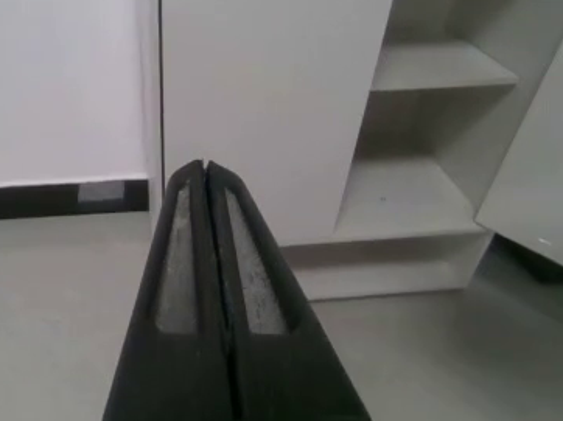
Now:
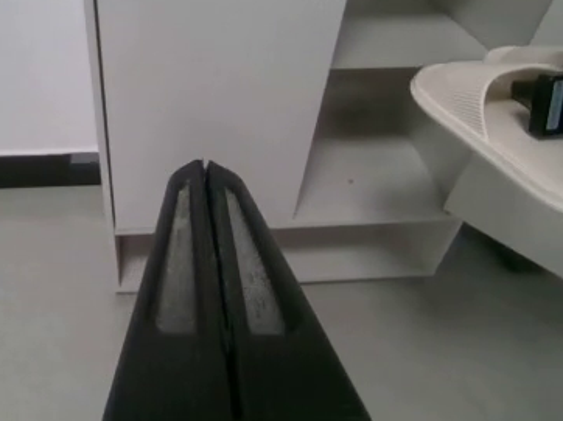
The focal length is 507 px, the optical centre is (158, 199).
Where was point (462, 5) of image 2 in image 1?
[481, 33]
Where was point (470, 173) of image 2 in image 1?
[499, 186]
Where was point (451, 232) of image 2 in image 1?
[483, 244]
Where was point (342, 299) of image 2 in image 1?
[377, 313]
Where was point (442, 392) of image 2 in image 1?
[486, 401]
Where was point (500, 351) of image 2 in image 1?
[538, 361]
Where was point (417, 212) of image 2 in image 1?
[449, 225]
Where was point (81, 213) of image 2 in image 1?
[121, 238]
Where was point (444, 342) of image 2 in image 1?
[482, 353]
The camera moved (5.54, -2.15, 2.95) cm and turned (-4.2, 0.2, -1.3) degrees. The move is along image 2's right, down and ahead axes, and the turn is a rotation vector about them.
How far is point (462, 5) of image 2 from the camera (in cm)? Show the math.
Match in image 1: (481, 33)
Lens distortion: too large to triangulate
Depth ≈ 59.3 cm
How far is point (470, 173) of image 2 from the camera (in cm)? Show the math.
Match in image 1: (499, 186)
Lens distortion: too large to triangulate
Depth ≈ 58.8 cm
